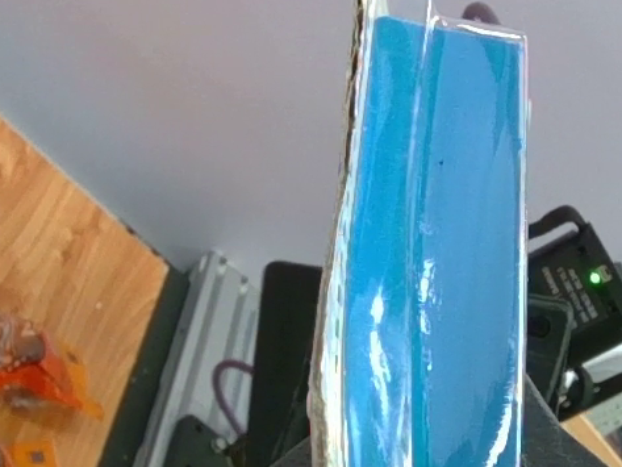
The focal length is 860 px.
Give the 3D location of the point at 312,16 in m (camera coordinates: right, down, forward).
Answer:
(0.004, -0.175, 0.704)

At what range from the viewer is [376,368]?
3.58 inches

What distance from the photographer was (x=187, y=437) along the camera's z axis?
0.663 metres

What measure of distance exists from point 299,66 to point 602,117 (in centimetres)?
26.9

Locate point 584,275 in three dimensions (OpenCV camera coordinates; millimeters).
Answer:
(120, 18, 360)

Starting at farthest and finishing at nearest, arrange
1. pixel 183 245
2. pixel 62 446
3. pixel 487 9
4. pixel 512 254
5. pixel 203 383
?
pixel 183 245
pixel 203 383
pixel 487 9
pixel 62 446
pixel 512 254

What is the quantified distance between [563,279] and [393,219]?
0.287 m

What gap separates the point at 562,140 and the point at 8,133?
1.508ft

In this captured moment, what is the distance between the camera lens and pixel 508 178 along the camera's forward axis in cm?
9.8

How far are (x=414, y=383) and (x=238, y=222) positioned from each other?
0.749 m

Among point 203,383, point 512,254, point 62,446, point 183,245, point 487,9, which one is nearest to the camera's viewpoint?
point 512,254

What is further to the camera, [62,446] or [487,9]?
[487,9]

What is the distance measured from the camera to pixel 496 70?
0.106 meters

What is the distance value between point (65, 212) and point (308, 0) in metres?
0.256

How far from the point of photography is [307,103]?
75.3 cm

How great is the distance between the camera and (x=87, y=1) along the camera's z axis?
27.91 inches

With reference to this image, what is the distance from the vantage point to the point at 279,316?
0.294 m

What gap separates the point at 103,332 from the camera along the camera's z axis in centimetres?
66.9

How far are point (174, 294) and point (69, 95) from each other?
18.9 cm

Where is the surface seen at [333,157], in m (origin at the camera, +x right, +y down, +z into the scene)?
(0.024, -0.069, 0.785)

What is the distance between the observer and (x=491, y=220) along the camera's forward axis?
0.325 ft

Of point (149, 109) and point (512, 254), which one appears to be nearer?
point (512, 254)
